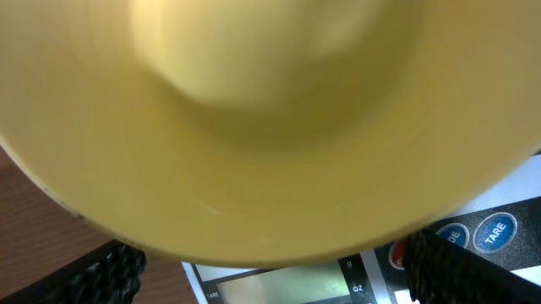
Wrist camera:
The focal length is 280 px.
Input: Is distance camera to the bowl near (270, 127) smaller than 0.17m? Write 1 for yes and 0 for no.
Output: 1
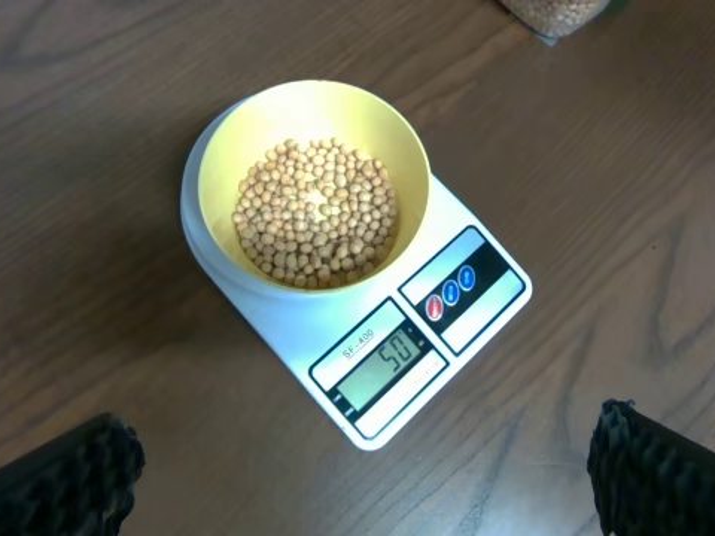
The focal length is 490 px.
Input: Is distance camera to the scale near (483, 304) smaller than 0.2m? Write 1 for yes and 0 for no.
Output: 0
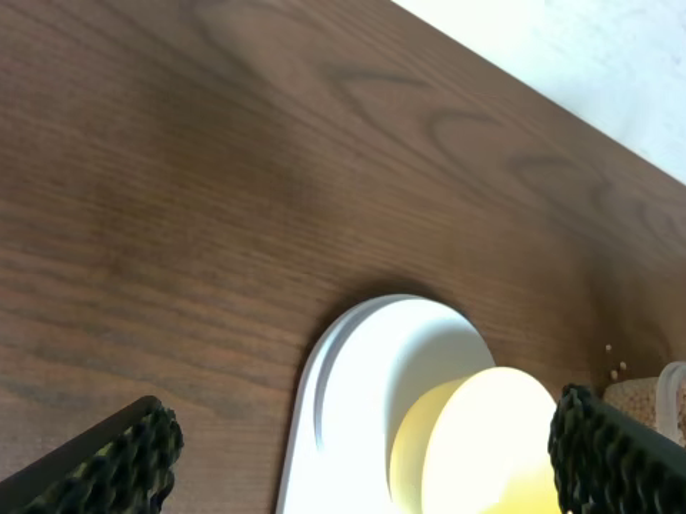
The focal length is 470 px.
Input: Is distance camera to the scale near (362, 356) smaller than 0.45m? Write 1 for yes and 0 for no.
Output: 1
